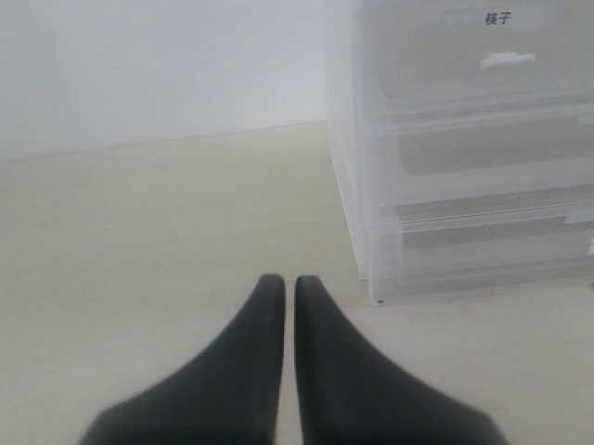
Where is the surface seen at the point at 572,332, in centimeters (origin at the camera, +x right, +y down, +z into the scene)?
(19.9, 9.4, 33.3)

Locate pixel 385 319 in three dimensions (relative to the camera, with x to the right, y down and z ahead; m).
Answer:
(0.071, 0.092, 0.360)

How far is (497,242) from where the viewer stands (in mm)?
361

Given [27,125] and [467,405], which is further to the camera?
[27,125]

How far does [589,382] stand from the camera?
0.298 m

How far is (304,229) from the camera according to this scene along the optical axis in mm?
468

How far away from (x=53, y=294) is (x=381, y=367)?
435 mm

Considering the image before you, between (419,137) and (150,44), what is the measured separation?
0.441m

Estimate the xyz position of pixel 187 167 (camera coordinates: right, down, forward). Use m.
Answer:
(-0.147, -0.047, 0.616)

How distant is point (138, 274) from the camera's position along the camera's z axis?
17.33 inches

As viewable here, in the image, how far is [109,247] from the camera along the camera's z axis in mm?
483

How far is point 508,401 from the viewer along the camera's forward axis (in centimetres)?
29.4

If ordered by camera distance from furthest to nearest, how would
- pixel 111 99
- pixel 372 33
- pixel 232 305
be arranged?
pixel 111 99 → pixel 232 305 → pixel 372 33

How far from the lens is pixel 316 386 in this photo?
0.218 feet

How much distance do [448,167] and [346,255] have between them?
144 mm

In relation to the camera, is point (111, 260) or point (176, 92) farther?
point (176, 92)

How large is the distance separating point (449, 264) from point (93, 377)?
28.8cm

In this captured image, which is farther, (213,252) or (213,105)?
(213,105)

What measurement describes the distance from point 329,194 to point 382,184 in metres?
0.198

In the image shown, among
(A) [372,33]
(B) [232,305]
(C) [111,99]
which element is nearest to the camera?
(A) [372,33]

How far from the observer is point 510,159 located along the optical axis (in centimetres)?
32.0

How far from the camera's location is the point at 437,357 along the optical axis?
0.327m

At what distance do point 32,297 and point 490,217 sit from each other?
1.344 feet
